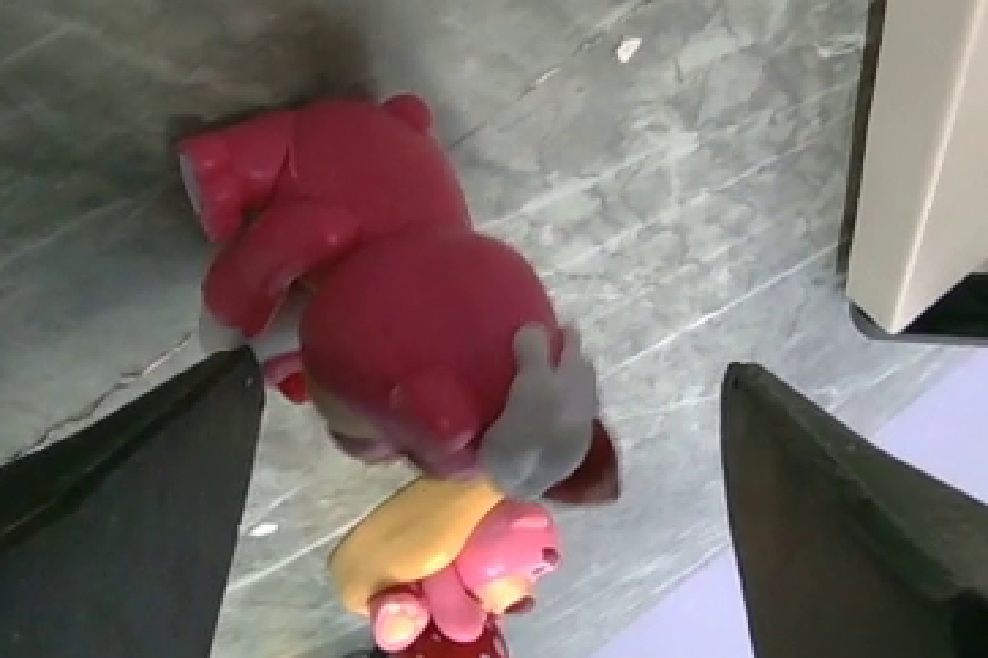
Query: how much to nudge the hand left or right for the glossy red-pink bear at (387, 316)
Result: For the glossy red-pink bear at (387, 316): 0.4 in to the left.
